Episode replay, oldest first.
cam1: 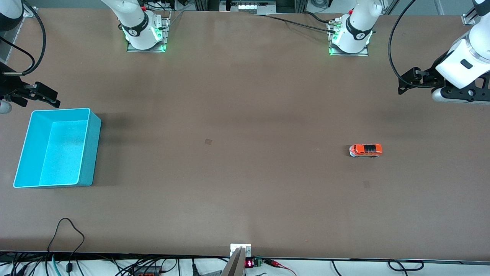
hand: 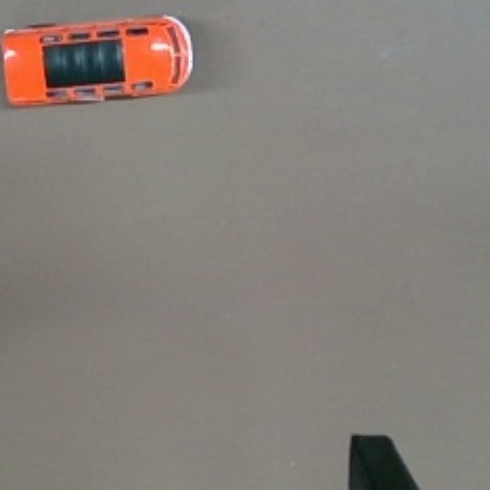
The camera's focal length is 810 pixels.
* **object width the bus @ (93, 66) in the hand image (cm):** 5
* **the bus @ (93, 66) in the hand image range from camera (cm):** 51
